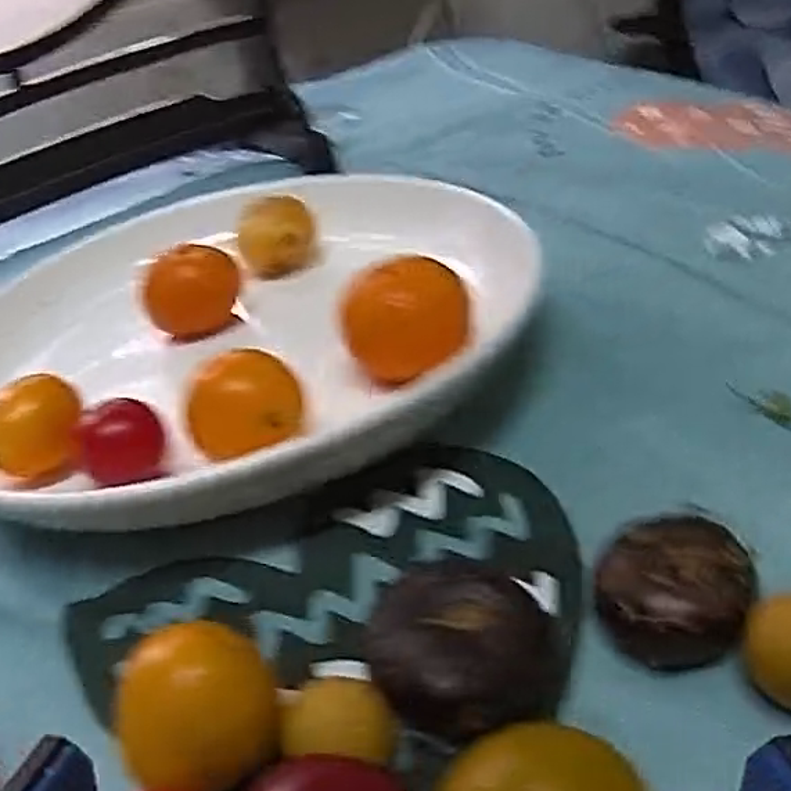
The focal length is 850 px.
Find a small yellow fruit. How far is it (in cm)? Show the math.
Location: (334, 716)
Edge pixels: (282, 714), (397, 724)
Apparent size = √((397 - 282)² + (724 - 714)²) = 115 px
Real size ≈ 2.5 cm
Distance from the camera = focal length · real size / apparent size = 850 · 2.5 / 115 = 18.5 cm
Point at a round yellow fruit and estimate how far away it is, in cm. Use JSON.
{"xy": [196, 691], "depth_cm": 17.3}
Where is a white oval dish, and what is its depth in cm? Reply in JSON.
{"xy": [65, 316], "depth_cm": 37.8}
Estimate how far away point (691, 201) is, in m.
0.39
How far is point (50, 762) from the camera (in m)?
0.10
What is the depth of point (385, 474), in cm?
26.8
